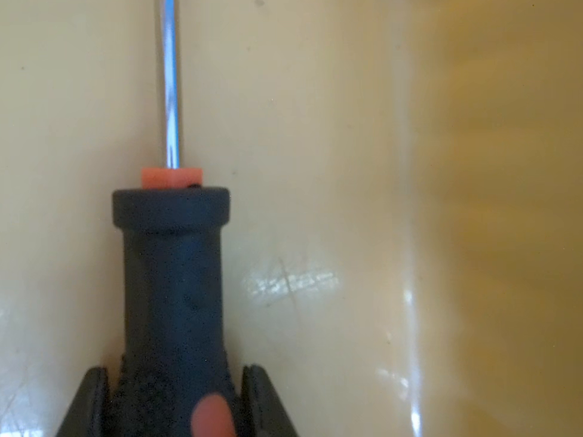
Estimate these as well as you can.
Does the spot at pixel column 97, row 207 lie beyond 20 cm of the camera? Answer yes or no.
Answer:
no
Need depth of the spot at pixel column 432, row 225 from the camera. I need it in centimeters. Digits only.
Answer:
11.8
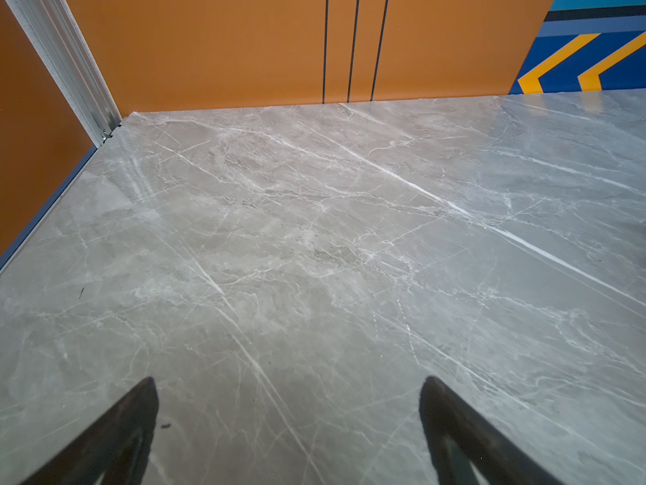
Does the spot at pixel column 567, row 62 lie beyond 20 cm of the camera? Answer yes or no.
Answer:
yes
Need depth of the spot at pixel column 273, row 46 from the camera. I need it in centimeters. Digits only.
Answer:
36.0
